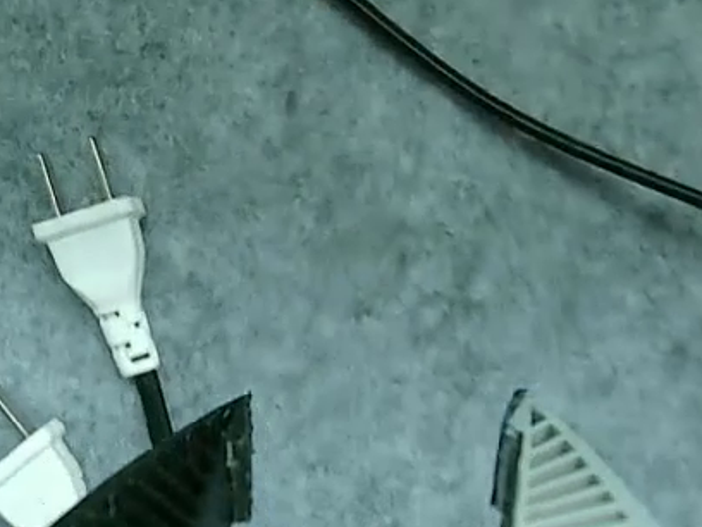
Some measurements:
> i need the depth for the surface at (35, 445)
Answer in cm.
17.5 cm
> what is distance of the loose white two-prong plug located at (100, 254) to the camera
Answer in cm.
17.9 cm
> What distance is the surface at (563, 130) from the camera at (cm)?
18.9 cm
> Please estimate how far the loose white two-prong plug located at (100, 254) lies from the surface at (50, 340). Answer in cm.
2.6 cm
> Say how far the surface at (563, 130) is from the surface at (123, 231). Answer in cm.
10.6 cm
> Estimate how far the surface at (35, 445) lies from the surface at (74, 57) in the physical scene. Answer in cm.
9.3 cm
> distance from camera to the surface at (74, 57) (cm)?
18.8 cm
